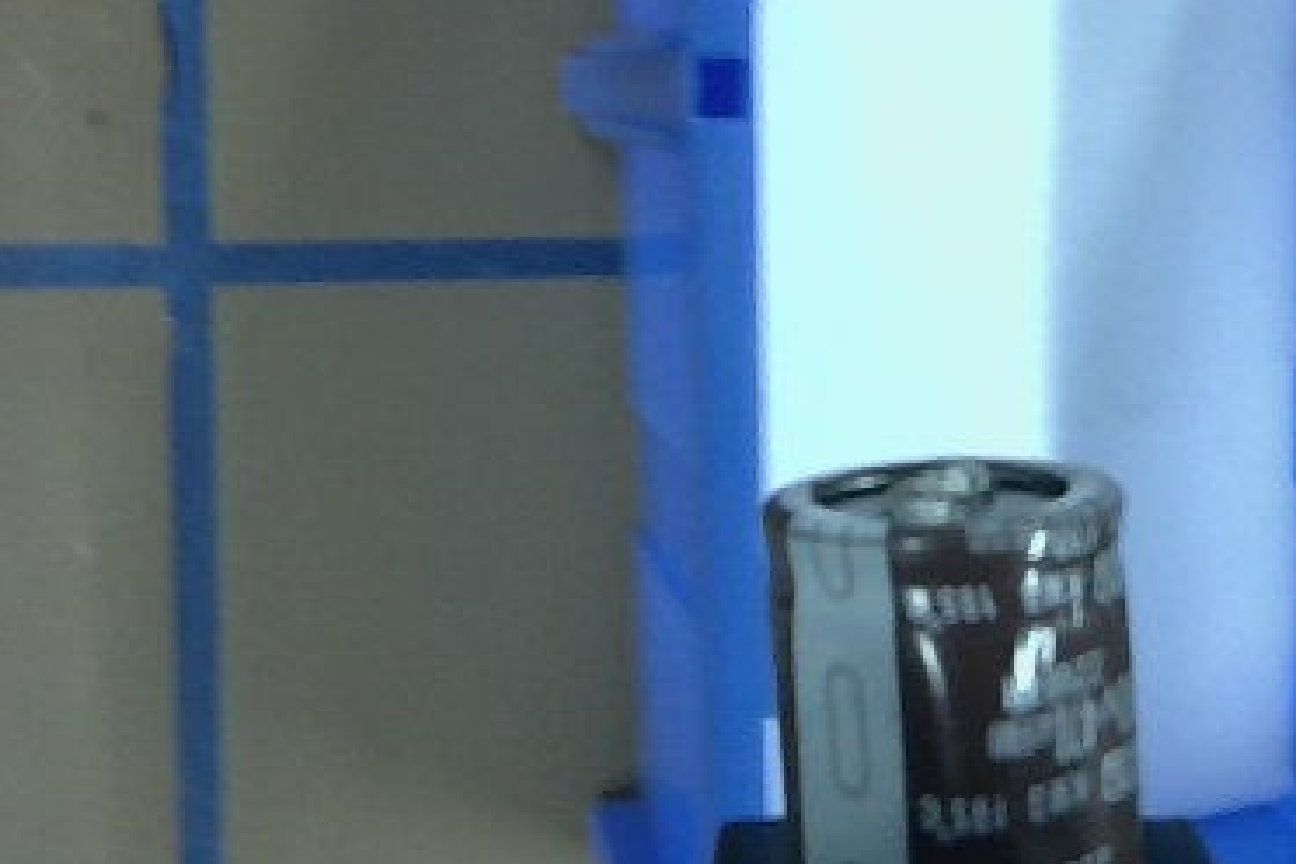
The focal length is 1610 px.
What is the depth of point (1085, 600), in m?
0.131
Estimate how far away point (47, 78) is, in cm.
35.3
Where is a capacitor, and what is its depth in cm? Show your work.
Location: (945, 590)
Endpoints: (794, 820), (1135, 797)
Span in pixels = √((1135 - 794)² + (820 - 797)²) = 342 px
Physical span ≈ 2.8 cm
Distance from the camera = focal length · physical span / span in pixels = 1610 · 2.8 / 342 = 13.2 cm
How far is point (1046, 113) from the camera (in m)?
0.409
